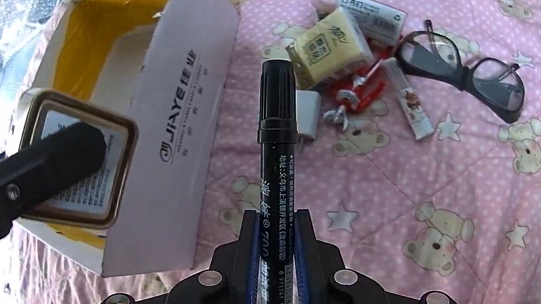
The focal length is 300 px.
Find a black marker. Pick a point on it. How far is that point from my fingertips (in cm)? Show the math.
Where the fingertips would meet: at (275, 224), depth ≈ 12.9 cm
Black marker: at (277, 135), depth ≈ 11.7 cm
Forward = object depth - fingertip depth = 11.7 - 12.9 = -1.2 cm
Right of the fingertips ≈ 0.1 cm
Down from the fingertips ≈ -3.8 cm
Distance = sqrt(forward^2 + right^2 + down^2) = sqrt((-1.2)^2 + 0.1^2 + (-3.8)^2) = 4.0 cm
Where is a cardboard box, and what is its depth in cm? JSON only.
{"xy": [169, 86], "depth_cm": 24.4}
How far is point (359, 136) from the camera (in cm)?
27.2
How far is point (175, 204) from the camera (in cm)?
25.9
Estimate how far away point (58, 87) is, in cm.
33.1
